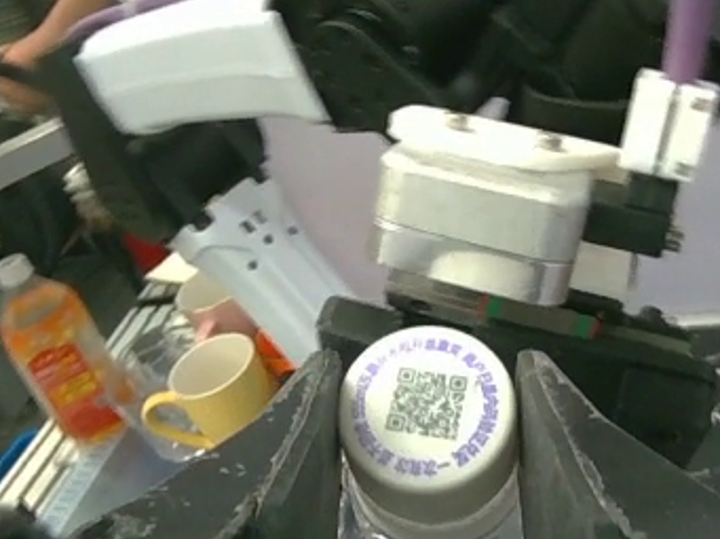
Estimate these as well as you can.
From this vantage point, how far off is the bottle seen at x=49, y=335? A rough figure will do. Write numbers in words.
Eighty centimetres.
Looking at this photo, what's the depth of the yellow mug seen at x=224, y=385? A rough figure will do. Write numbers in words.
Seventy centimetres.
how long the bottle seen at x=49, y=335 is? A rough figure will do. Write numbers in words.
Twenty-one centimetres.
Please estimate how far the white cap seen at x=429, y=398 lies from the yellow mug seen at x=224, y=385. A rough figure will do. Write numbers in words.
Sixty-one centimetres.
